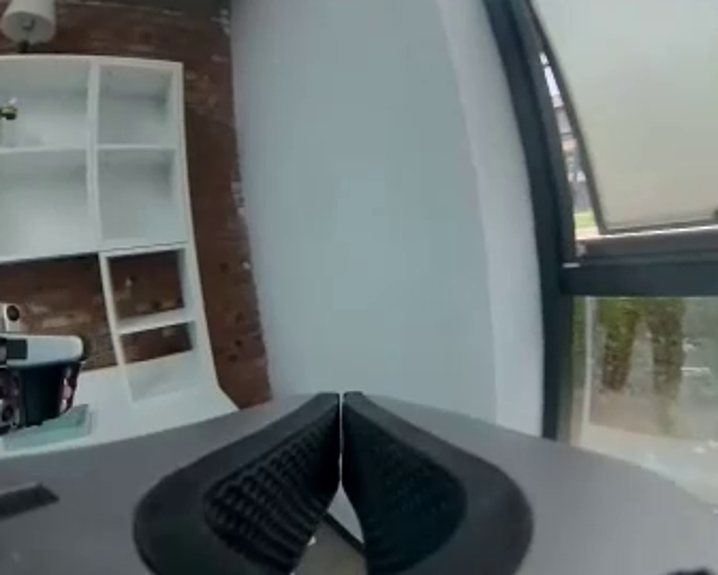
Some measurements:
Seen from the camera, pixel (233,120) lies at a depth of 1.3 metres.
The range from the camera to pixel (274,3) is 0.9 metres.
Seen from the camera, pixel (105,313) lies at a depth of 1.0 metres.
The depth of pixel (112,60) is 0.7 metres.
